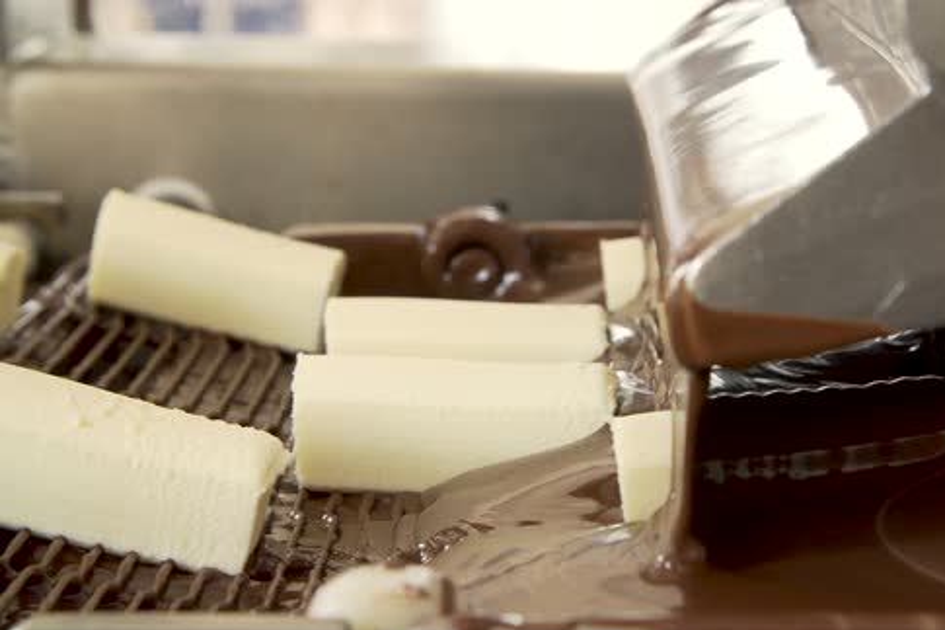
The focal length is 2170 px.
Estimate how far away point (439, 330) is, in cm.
58.6
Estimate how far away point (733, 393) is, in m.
0.535
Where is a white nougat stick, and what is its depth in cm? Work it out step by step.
Position in the image: (433, 418)
Edge pixels: (293, 426), (612, 398)
Size in pixels = sqrt((612 - 293)**2 + (426 - 398)**2) = 320 px
True size ~ 8.0 cm
Distance from the camera = focal length * true size / size in pixels = 2170 * 8.0 / 320 = 54.2 cm
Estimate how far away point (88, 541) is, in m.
0.507
